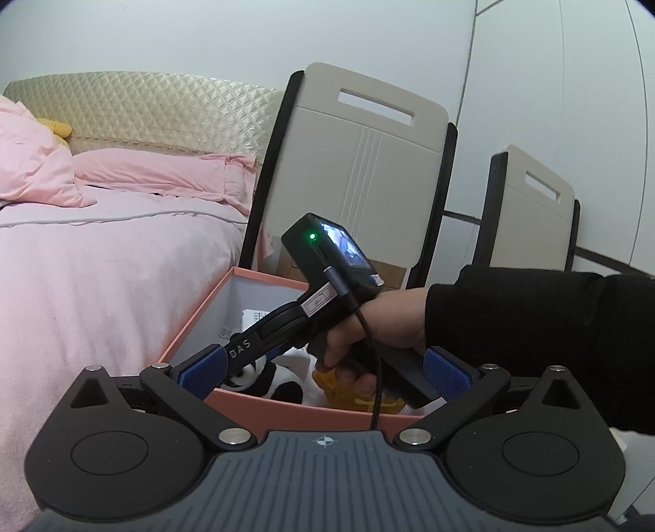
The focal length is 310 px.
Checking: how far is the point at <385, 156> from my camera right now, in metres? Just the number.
0.516
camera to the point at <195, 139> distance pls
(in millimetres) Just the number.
1085
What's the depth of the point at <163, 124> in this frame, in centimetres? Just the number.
103.1
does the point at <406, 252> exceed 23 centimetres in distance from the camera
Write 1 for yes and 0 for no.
1
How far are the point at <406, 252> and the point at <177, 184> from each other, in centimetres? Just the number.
66.4
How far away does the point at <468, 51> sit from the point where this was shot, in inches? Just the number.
48.4
